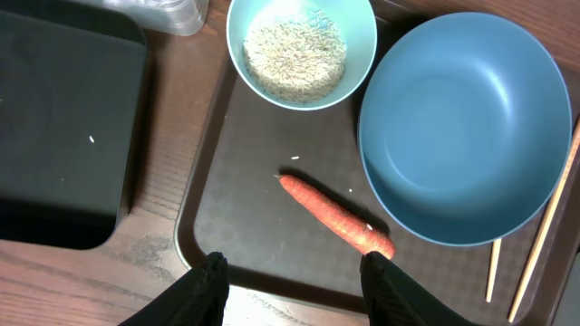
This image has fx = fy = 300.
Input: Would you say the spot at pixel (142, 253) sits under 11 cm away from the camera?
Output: no
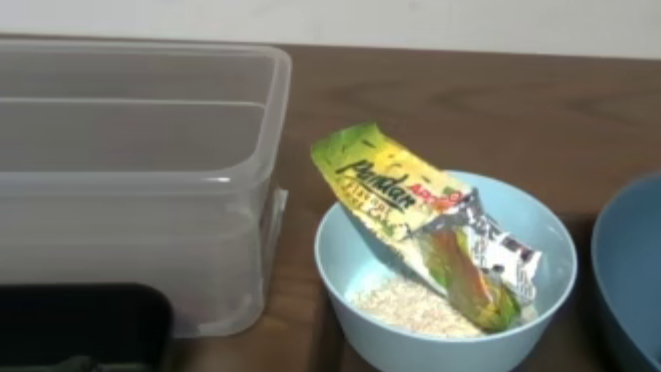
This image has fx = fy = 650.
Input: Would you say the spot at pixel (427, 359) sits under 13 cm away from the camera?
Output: no
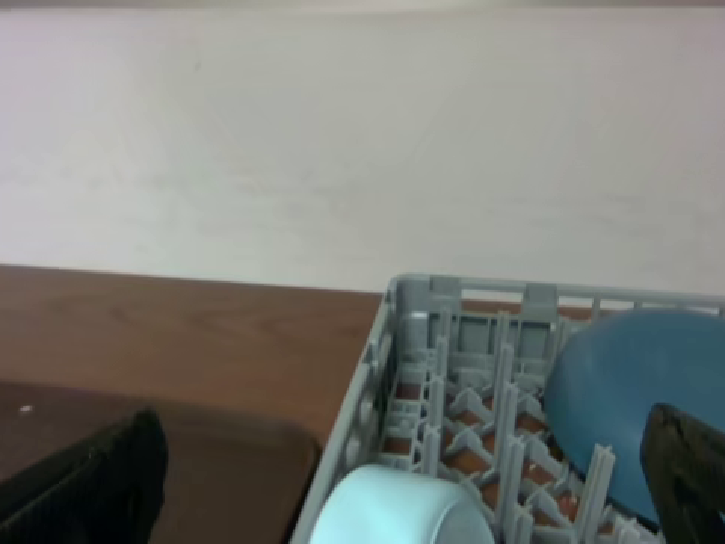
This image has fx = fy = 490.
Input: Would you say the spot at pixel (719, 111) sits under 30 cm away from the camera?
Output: no
